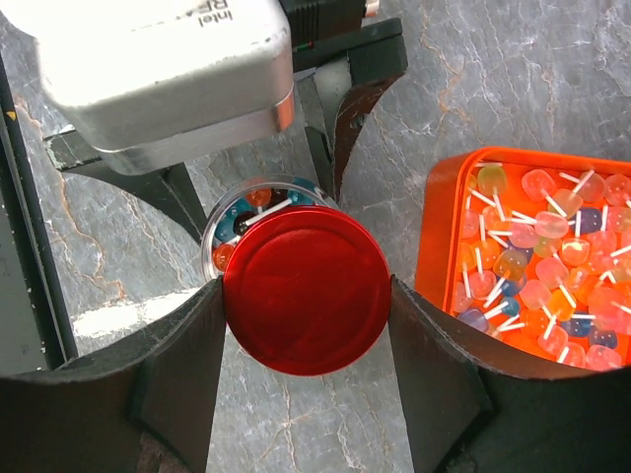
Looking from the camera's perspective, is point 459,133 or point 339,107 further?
point 459,133

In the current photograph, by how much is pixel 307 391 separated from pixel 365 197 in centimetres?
15.3

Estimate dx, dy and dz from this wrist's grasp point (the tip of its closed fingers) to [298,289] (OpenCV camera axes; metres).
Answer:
(-0.004, -0.002, -0.010)

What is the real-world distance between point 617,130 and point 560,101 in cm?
5.3

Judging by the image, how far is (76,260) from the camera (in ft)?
0.890

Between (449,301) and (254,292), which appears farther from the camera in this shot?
(449,301)

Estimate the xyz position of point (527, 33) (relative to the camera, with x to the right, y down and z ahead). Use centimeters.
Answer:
(16.0, -15.2, 28.4)

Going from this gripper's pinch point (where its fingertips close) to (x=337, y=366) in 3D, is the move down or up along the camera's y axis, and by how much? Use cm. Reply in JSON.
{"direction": "down", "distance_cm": 2.7}

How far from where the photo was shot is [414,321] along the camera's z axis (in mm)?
110

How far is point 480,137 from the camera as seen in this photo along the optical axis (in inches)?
11.33

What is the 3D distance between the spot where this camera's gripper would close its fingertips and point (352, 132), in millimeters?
74

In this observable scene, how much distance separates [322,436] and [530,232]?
0.221 m

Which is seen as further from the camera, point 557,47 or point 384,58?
point 557,47

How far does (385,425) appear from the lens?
30.1 cm

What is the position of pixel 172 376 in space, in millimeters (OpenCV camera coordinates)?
(-32, 32, 88)

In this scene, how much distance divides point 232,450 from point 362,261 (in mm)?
232

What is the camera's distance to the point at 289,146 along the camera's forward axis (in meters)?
0.277

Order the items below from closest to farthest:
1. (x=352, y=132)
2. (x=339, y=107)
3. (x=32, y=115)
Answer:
(x=339, y=107) < (x=352, y=132) < (x=32, y=115)

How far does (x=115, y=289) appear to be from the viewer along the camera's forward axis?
27.5 centimetres

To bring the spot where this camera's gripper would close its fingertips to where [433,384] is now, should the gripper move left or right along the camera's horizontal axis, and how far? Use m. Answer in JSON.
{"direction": "right", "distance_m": 0.031}

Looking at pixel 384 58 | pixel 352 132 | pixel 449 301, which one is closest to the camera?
pixel 384 58

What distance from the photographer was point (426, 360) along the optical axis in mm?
99

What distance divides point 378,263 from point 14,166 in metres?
0.269

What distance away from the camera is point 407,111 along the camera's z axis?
11.09 inches

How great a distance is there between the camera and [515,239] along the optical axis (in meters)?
0.284

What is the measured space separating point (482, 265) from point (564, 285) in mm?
69

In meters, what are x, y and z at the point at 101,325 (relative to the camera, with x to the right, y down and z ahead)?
(-0.154, 0.064, 0.276)
